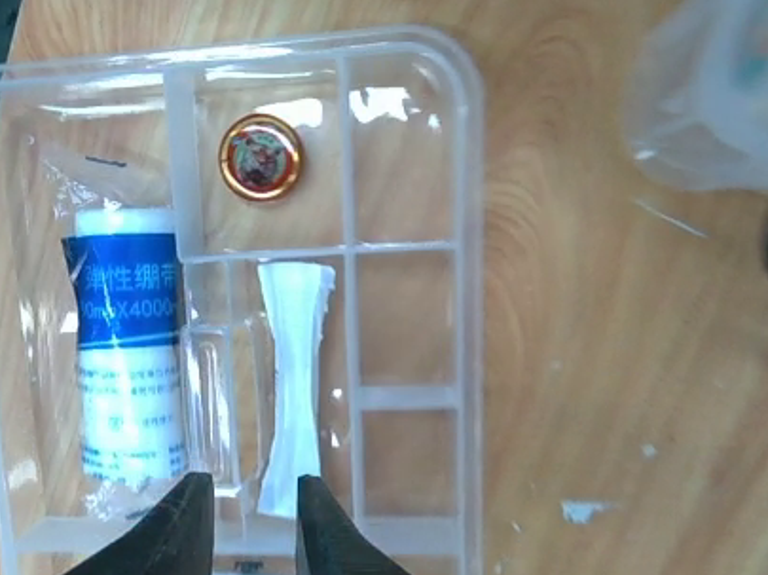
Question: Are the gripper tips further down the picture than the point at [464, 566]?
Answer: no

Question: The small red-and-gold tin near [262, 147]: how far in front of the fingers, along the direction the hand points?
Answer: about 4.9 inches

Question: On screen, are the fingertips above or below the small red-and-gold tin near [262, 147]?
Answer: below

